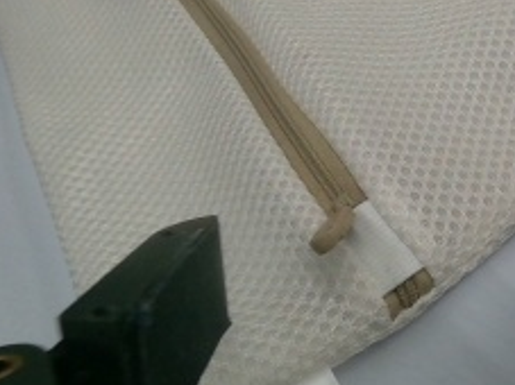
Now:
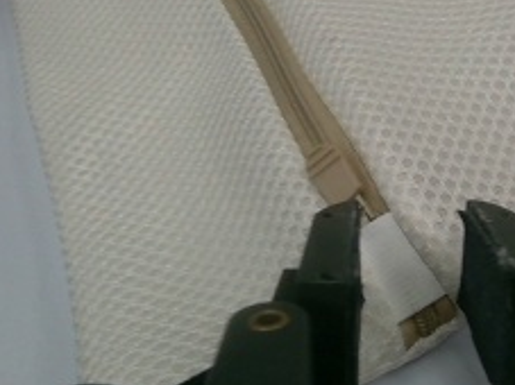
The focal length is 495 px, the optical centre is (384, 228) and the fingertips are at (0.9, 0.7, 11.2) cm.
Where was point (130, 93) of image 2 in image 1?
[120, 116]
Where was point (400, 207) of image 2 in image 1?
[377, 194]
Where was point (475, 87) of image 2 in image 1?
[436, 88]
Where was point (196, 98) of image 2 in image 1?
[183, 116]
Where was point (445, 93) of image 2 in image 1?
[410, 96]
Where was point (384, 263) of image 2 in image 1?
[367, 244]
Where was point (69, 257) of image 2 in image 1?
[73, 264]
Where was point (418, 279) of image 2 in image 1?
[397, 256]
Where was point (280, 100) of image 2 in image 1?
[261, 111]
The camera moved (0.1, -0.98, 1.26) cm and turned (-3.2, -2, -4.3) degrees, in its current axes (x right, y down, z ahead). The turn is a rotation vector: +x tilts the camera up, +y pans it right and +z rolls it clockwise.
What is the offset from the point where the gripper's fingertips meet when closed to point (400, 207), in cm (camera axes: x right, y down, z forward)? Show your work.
Match in image 1: (377, 194)
Lens distortion: small
Without the rotation = (377, 194) rotated by (3.2, 2, 4.3) degrees = (398, 166)
Disparity in y = 166 - 207 = -41 px
Pixels from centre = 166 - 228 = -62 px
Depth = (focal length * move down - pixels from centre * move ahead) / disparity = (495 * (-0.98) - (-62) * 1.26) / (-41) = (-485.1 - (-78.12)) / (-41) = -406.98 / (-41) = 9.9 cm
Right of the camera = (x - centre x) * depth / focal length = (400 - 384) * 9.9 / 495 = 0.3 cm
Down from the camera = (y - centre y) * depth / focal length = (207 - 228) * 9.9 / 495 = -0.4 cm
From the fingertips = (right, down, depth) - fingertips = (0.3, -0.4, 9.9) - (0.9, 0.7, 11.2) = (-0.6, -1.1, -1.3) cm
Between the fingers? maybe
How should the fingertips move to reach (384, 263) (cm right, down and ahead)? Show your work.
Match in image 1: (367, 244)
Lens distortion: small
Without the rotation = (367, 244) rotated by (3.2, 2, 4.3) degrees = (384, 216)
Disparity in y = 216 - 263 = -47 px
Pixels from centre = 216 - 228 = -12 px
Depth = (focal length * move down - pixels from centre * move ahead) / disparity = (495 * (-0.98) - (-12) * 1.26) / (-47) = (-485.1 - (-15.12)) / (-47) = -469.98 / (-47) = 10.0 cm
Right of the camera = (x - centre x) * depth / focal length = (384 - 384) * 10.0 / 495 = 0.0 cm
Down from the camera = (y - centre y) * depth / focal length = (263 - 228) * 10.0 / 495 = 0.7 cm
From the fingertips = (right, down, depth) - fingertips = (0.0, 0.7, 10.0) - (0.9, 0.7, 11.2) = (-0.9, 0.0, -1.2) cm
Between the fingers? yes
